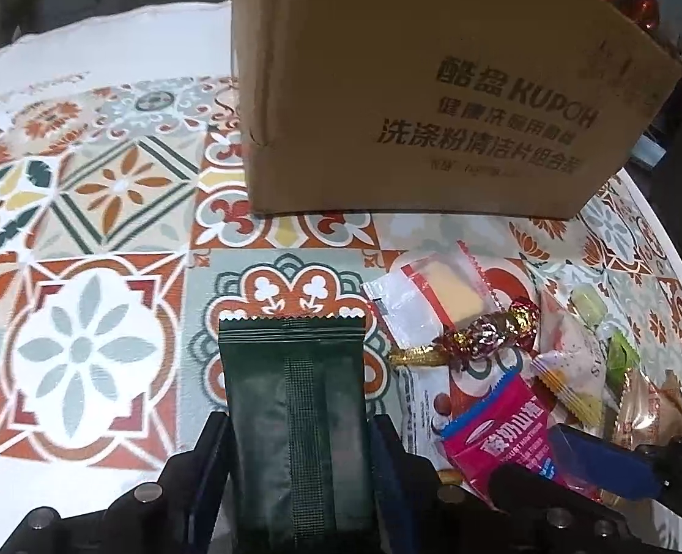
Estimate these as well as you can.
Query: Is it the case that pixel x=588, y=354 lies farther from the camera than pixel x=175, y=96?
Result: No.
Query: I want to know how far the dark green packet near x=300, y=433 is from the camera.
Result: About 4.3 in.
Query: depth check: pixel x=331, y=458 vs pixel x=192, y=482, which is farther
Result: Pixel x=331, y=458.
Query: Tell me if pixel x=480, y=269 is nearer to the camera than 13 in.
Result: Yes.
Query: How far is pixel x=175, y=96 located from pixel x=405, y=190?
Result: About 7.4 in.
